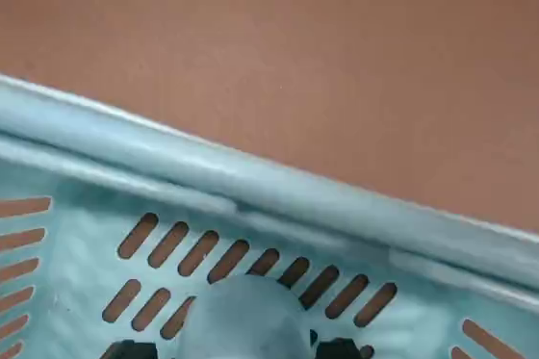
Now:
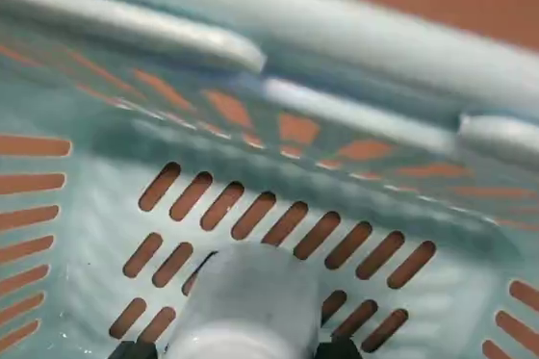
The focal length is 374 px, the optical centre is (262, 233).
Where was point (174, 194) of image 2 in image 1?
[152, 243]
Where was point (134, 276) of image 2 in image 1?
[113, 321]
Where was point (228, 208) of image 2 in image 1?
[204, 255]
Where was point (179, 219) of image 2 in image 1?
[157, 266]
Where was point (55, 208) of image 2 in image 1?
[35, 260]
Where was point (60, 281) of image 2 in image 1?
[38, 330]
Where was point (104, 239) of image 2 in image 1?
[83, 286]
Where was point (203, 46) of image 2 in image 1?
[186, 198]
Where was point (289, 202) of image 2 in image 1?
[261, 249]
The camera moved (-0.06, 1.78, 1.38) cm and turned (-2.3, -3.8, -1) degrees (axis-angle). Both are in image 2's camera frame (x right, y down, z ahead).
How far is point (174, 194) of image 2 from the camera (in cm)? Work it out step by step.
Match in image 1: (152, 243)
Lens distortion: small
Without the rotation = (152, 243) rotated by (2.3, 3.8, 1) degrees = (178, 226)
Parallax in y = 226 - 194 = 32 px
Pixels from centre = 226 - 233 = -7 px
Depth = (focal length * move down - pixels from centre * move ahead) / parallax = (374 * 1.78 - (-7) * 1.38) / 32 = (665.72 - (-9.66)) / 32 = 675.38 / 32 = 21.1 cm
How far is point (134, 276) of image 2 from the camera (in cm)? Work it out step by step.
Match in image 1: (113, 321)
Lens distortion: small
Without the rotation = (113, 321) rotated by (2.3, 3.8, 1) degrees = (141, 301)
Parallax in y = 301 - 276 = 25 px
Pixels from centre = 301 - 233 = 68 px
Depth = (focal length * move down - pixels from centre * move ahead) / parallax = (374 * 1.78 - 68 * 1.38) / 25 = (665.72 - 93.84) / 25 = 571.88 / 25 = 22.9 cm
